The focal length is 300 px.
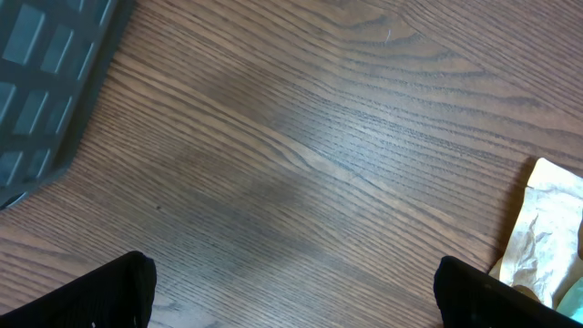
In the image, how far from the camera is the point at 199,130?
0.769ft

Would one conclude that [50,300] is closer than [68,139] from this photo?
Yes

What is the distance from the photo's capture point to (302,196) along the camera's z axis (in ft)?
0.791

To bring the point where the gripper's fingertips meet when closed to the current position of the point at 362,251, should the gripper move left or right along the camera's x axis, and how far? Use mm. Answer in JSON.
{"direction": "right", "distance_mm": 59}

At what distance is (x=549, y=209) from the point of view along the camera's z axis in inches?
9.79

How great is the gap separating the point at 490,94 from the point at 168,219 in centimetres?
28.2

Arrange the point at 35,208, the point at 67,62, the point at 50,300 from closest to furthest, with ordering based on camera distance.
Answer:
1. the point at 50,300
2. the point at 67,62
3. the point at 35,208

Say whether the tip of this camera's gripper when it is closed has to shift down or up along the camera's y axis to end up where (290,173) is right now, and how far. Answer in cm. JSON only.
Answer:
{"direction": "up", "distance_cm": 2.6}

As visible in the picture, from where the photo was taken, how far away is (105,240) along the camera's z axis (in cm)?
23.7

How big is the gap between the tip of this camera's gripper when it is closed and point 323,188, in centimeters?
14.9

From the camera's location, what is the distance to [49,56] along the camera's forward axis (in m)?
0.152

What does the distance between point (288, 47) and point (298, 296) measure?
0.666 feet

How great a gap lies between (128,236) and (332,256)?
0.547ft

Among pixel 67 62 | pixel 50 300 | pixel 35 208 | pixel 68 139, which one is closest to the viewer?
pixel 50 300

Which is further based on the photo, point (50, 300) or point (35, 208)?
point (35, 208)

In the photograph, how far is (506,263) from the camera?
251 millimetres

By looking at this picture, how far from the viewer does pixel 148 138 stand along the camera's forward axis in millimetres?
233

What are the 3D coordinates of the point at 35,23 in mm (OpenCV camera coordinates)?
(-120, -66, 137)

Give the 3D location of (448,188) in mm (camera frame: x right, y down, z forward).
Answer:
(131, 20, 246)

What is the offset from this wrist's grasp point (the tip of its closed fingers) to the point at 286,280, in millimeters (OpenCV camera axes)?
(-4, 62, 150)

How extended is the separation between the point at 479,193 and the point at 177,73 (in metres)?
0.266

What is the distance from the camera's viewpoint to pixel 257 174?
0.783 feet

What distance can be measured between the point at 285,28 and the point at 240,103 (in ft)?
0.226

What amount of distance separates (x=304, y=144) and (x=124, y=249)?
0.554 ft

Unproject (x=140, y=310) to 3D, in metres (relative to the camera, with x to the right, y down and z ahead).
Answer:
(-0.048, 0.046, 0.092)

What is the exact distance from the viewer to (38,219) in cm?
23.4
